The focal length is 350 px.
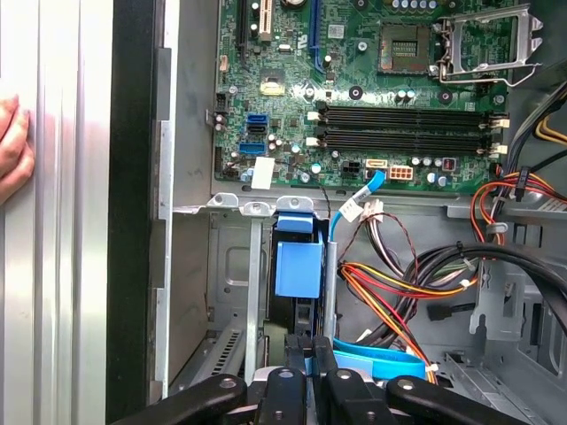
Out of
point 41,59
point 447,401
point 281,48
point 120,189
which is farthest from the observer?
point 41,59

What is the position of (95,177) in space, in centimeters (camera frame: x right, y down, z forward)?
(-18.1, -3.8, 33.4)

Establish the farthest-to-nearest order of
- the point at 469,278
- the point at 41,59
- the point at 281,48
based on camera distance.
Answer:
1. the point at 41,59
2. the point at 281,48
3. the point at 469,278

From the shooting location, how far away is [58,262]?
1.114 ft

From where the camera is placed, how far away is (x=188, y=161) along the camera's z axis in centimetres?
24.8

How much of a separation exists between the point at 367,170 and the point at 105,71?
0.260 metres

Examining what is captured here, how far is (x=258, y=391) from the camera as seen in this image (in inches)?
4.20

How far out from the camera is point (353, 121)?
0.292 meters

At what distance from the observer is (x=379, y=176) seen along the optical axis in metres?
0.255

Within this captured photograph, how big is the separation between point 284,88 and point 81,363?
1.082 feet

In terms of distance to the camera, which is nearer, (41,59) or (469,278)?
(469,278)

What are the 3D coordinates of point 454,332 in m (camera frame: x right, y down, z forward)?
(0.156, 0.105, 0.317)

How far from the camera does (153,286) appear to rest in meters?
0.159

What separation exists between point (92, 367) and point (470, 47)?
0.454 metres

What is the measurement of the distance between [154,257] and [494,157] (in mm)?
278

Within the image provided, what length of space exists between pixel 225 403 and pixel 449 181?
267 millimetres

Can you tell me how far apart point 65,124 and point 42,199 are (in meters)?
0.076

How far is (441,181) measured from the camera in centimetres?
28.8

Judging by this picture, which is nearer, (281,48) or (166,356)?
(166,356)

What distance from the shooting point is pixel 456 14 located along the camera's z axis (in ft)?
0.938

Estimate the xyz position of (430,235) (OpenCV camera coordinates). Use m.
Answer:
(0.130, 0.017, 0.310)

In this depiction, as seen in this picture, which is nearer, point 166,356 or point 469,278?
point 166,356

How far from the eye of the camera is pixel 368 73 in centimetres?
29.5
